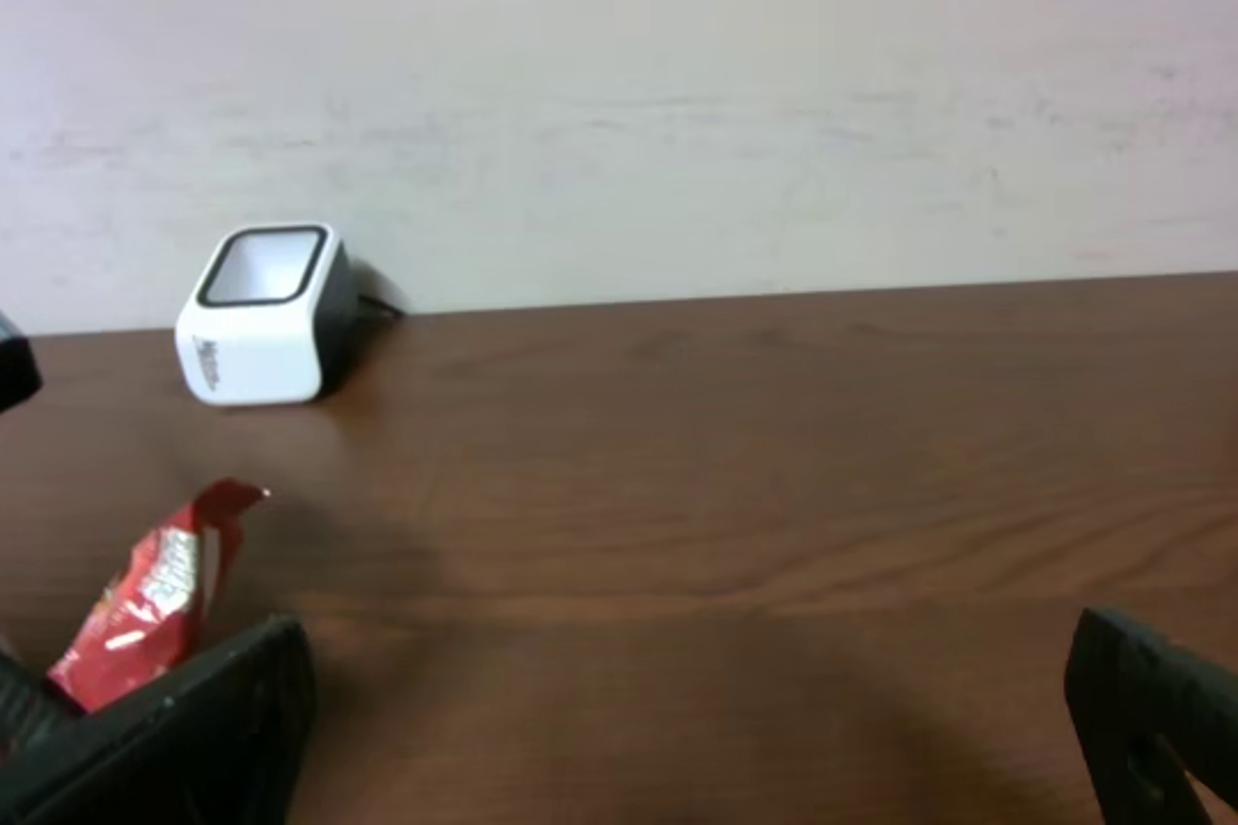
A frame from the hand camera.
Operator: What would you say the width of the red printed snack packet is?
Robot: 1 inch
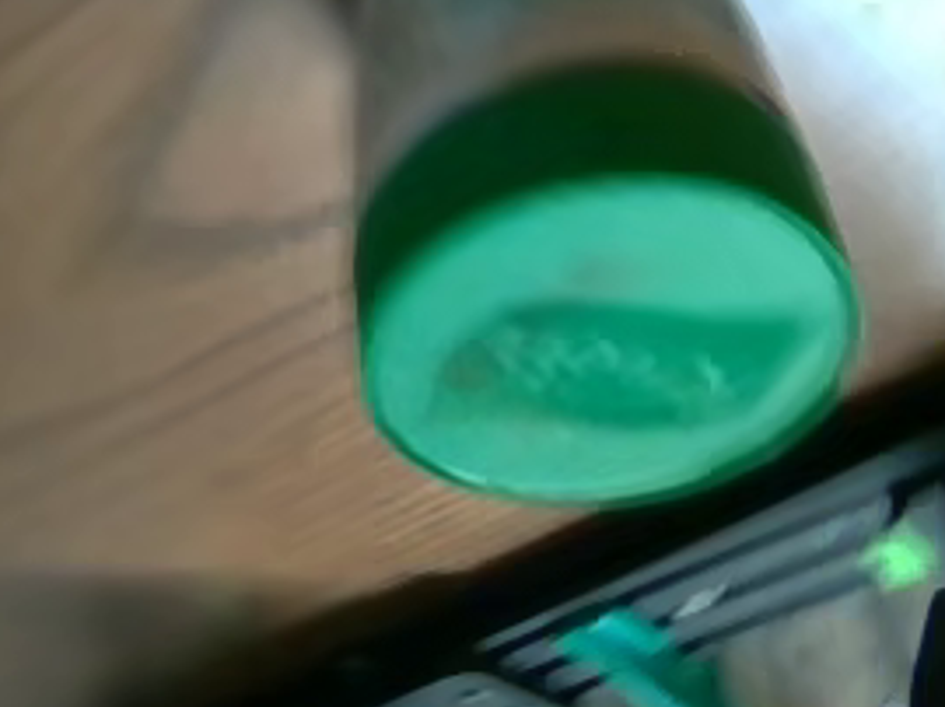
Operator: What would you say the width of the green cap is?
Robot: 2 inches
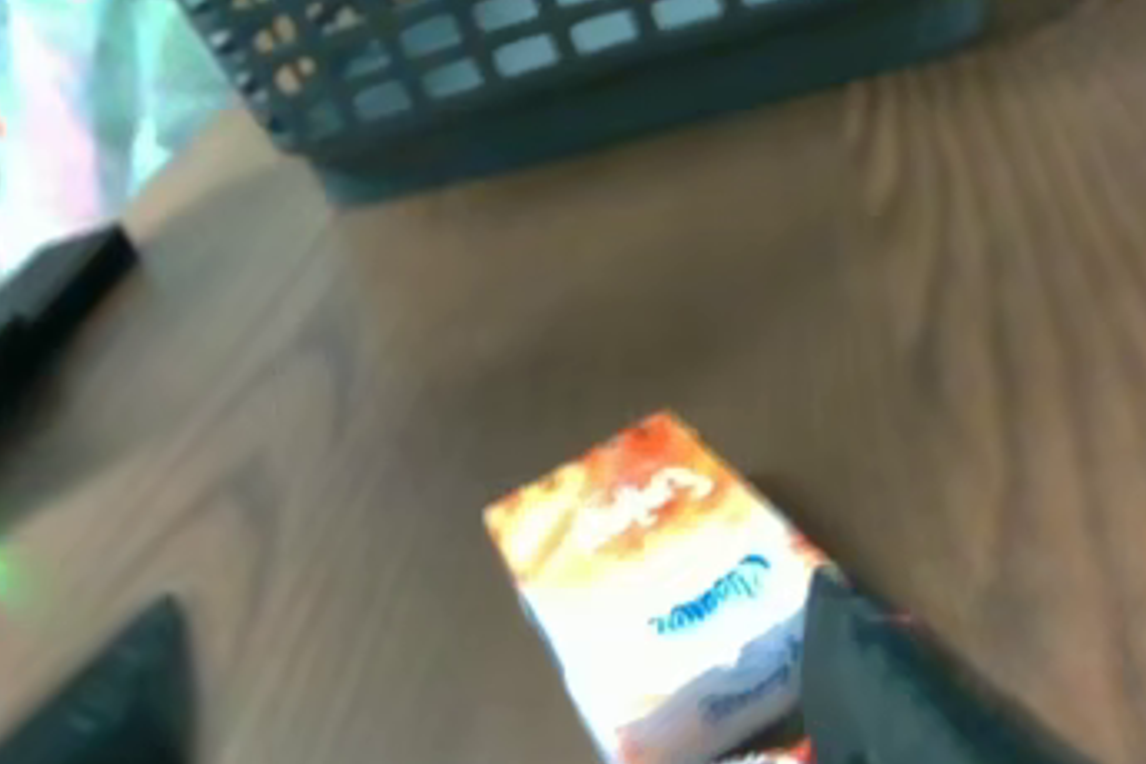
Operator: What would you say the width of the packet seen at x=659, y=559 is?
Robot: 2 inches
